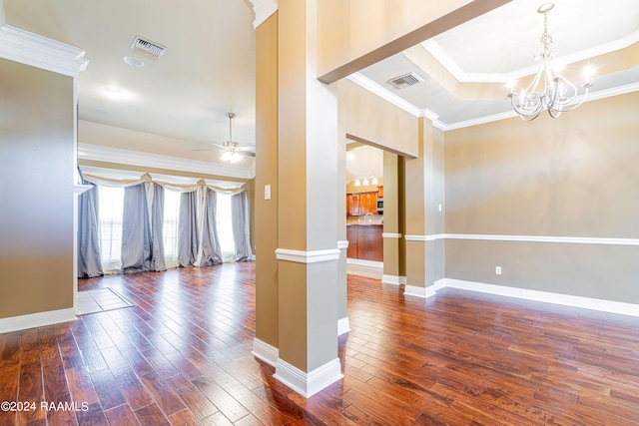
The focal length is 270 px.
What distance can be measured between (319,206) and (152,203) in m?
6.04

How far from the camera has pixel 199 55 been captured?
122 inches

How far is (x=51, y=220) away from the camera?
307 centimetres

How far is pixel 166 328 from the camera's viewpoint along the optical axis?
9.59 feet

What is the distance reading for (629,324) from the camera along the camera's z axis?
3.02 meters

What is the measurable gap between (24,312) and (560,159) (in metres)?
6.78

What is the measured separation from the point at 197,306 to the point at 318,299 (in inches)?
99.6

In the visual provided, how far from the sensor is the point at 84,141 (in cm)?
553

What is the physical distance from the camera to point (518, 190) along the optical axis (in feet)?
13.7

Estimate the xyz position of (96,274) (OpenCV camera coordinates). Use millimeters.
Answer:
(-4602, 1277, 5641)

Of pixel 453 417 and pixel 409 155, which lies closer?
pixel 453 417

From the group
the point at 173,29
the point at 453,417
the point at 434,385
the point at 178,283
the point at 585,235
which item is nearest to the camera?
the point at 453,417

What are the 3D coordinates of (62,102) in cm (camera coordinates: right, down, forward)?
(-292, -126, 311)

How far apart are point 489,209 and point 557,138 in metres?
1.29

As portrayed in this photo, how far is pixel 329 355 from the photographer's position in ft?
6.43

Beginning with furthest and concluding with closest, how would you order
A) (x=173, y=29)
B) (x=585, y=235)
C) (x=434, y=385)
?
(x=585, y=235) → (x=173, y=29) → (x=434, y=385)

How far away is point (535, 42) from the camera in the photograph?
9.73 ft

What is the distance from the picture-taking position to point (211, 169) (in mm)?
7535

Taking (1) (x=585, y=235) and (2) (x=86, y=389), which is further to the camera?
(1) (x=585, y=235)

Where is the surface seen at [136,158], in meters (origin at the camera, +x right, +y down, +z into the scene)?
(-4.18, -1.25, 6.24)

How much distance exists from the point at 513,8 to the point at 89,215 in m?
7.43

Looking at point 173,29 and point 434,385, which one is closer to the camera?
point 434,385

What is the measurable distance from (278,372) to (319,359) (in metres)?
0.35
